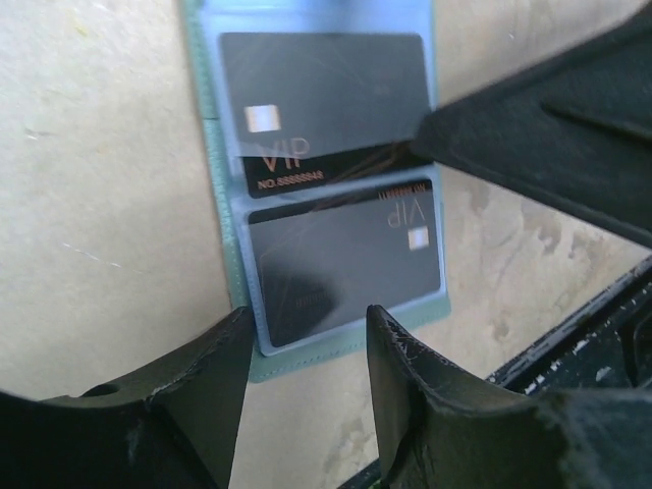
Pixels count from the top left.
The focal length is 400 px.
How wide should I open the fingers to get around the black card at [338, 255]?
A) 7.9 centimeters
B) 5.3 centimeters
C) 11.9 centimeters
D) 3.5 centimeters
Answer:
B
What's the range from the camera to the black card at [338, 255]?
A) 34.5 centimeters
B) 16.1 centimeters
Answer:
B
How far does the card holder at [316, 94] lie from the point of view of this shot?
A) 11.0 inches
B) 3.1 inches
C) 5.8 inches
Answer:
C
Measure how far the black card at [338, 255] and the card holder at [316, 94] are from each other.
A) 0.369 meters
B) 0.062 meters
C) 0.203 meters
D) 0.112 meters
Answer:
B
